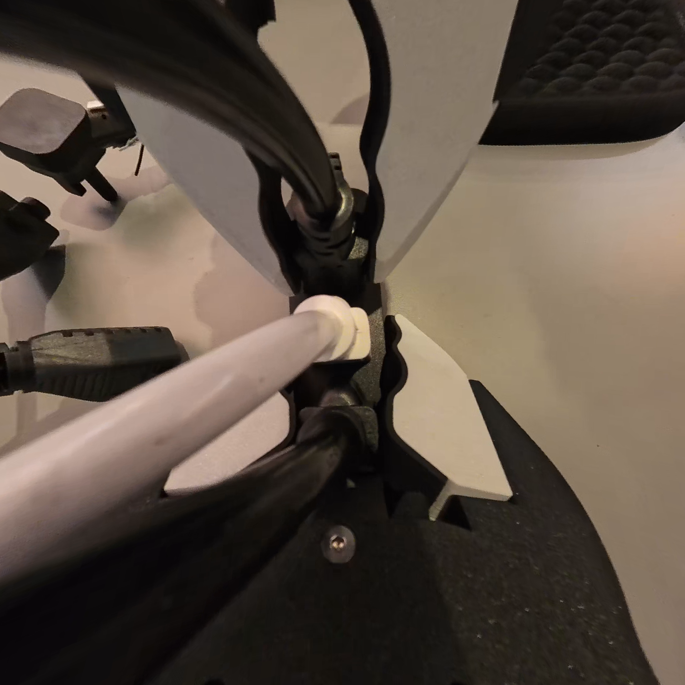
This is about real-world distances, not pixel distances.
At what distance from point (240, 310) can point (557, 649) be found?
15.2cm

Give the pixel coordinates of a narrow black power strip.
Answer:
[374,333]

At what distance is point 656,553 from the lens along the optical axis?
12.3 cm

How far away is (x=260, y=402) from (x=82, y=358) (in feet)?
0.33

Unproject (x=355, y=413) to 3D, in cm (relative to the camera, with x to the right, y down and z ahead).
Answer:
(0.4, 2.1, 8.4)

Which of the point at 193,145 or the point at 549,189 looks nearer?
the point at 193,145

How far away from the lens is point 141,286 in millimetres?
154

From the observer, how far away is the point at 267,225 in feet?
0.24

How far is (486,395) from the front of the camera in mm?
87

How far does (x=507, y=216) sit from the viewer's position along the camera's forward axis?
16.6cm

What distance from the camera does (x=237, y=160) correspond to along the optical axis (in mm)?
62

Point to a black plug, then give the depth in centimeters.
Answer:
(333, 419), 7.5 centimeters

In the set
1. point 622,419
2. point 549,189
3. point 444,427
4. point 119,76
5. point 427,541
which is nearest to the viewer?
point 119,76

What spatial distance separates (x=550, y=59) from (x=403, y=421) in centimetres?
23.8

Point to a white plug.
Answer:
[335, 330]

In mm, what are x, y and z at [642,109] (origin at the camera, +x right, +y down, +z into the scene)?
(173, -134, 166)

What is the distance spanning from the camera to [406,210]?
0.237 feet

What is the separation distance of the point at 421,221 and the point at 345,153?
13.4 centimetres

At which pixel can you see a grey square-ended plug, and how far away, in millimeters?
(44, 122), 125 millimeters

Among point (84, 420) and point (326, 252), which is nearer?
point (84, 420)

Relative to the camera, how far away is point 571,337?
0.15 metres
